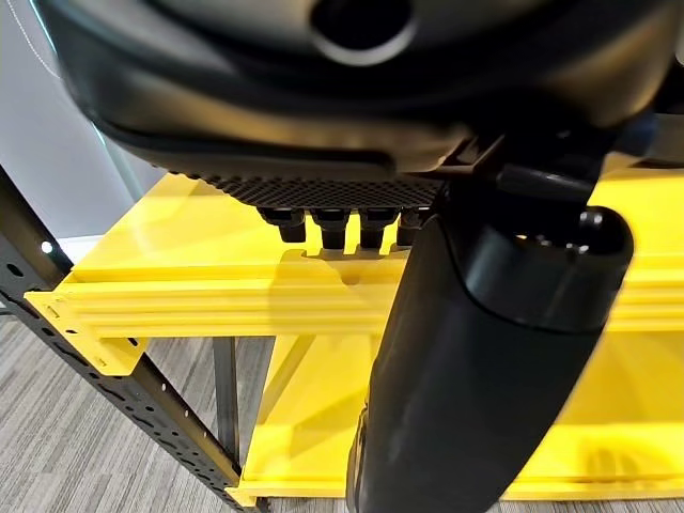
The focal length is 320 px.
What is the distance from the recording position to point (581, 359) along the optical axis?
6.7cm

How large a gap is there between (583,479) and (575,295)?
22.00 inches

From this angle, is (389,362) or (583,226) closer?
(583,226)

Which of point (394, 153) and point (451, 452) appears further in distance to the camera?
point (451, 452)

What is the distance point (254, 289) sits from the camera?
0.21 m

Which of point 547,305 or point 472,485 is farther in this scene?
point 472,485

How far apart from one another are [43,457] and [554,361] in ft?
3.17

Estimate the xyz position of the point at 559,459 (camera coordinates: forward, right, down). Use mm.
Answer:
(465, 297, 279)

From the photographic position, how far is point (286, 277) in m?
0.20

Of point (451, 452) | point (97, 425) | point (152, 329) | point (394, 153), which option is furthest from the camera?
point (97, 425)

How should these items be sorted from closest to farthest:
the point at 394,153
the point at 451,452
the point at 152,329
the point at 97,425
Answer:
the point at 394,153 → the point at 451,452 → the point at 152,329 → the point at 97,425

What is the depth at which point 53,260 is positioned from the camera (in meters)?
0.23

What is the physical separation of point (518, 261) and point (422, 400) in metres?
0.04

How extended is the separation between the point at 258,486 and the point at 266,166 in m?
0.54

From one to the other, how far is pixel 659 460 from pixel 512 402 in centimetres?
61.9

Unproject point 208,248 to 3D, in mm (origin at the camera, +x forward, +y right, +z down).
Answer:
(216, -99, -13)

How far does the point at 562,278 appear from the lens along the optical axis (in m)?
0.06

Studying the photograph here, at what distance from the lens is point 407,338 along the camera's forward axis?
0.08 meters

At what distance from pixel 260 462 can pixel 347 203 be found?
0.52m

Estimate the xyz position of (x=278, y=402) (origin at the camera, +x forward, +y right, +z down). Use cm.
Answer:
(53.8, -13.1, 22.4)

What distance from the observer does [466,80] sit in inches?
1.96

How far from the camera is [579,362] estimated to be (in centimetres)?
6.7

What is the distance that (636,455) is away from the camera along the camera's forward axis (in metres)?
0.46
